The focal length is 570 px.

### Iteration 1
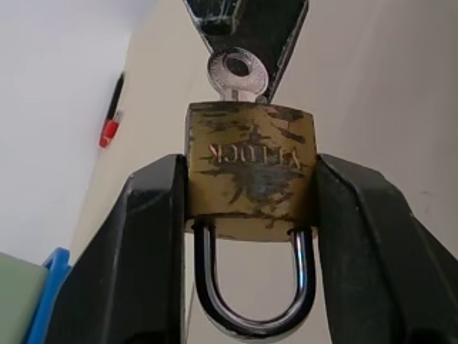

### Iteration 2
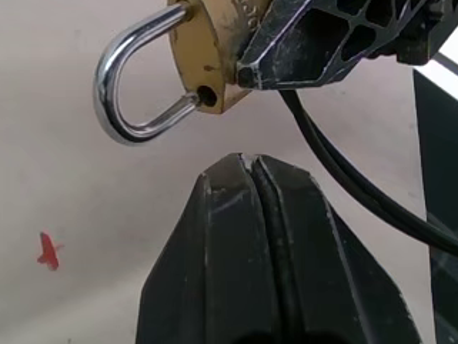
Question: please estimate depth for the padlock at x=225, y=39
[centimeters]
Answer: 9.9

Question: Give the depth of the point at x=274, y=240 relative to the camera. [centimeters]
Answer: 7.2

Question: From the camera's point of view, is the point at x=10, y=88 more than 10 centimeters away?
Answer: Yes.

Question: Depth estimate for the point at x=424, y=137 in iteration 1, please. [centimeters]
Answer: 21.2

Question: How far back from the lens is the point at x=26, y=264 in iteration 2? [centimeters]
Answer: 19.4

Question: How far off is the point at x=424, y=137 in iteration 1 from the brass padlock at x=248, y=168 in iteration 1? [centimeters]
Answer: 13.7

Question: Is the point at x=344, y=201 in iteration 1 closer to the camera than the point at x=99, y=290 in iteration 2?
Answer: Yes.

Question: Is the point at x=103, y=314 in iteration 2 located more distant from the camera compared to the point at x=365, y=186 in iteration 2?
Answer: No.

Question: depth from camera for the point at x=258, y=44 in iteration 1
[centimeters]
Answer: 10.4

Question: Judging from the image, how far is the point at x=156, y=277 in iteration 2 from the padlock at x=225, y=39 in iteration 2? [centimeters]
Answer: 4.7

